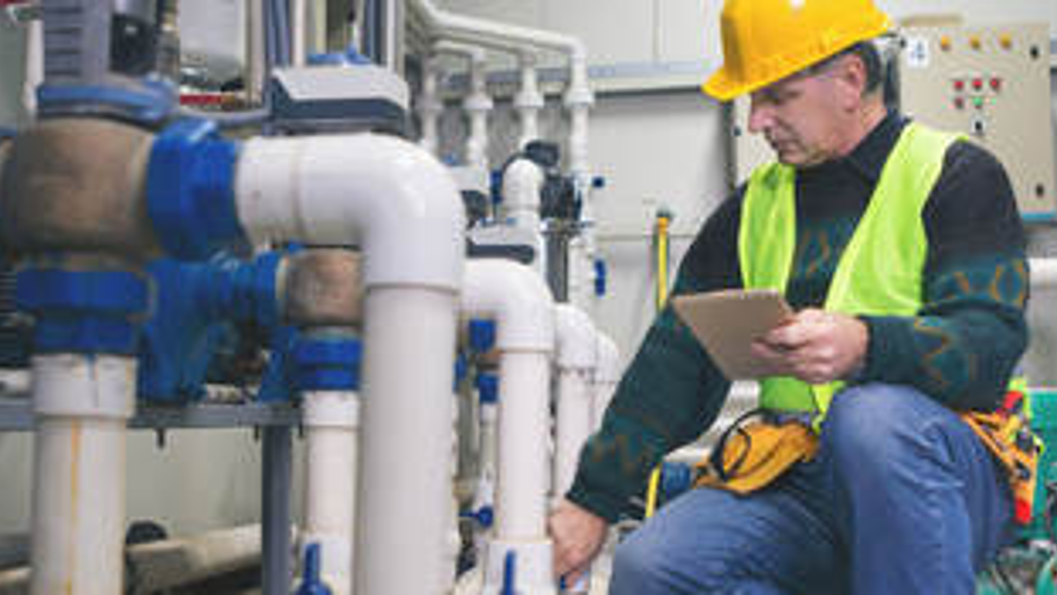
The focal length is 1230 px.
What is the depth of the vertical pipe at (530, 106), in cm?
408.6
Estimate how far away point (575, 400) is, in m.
2.111
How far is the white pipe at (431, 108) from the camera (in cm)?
413.3
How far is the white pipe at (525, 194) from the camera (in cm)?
280.3
